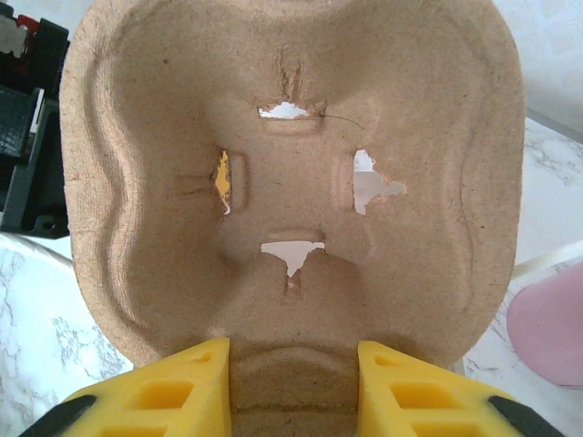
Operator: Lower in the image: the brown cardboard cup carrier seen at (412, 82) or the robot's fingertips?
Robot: The robot's fingertips.
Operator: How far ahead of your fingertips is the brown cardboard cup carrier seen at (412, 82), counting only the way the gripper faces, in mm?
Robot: Roughly 33 mm.
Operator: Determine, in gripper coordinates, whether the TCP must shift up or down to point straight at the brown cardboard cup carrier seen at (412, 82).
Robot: Up.
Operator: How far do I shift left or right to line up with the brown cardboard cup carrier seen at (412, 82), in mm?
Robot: 31 mm right.
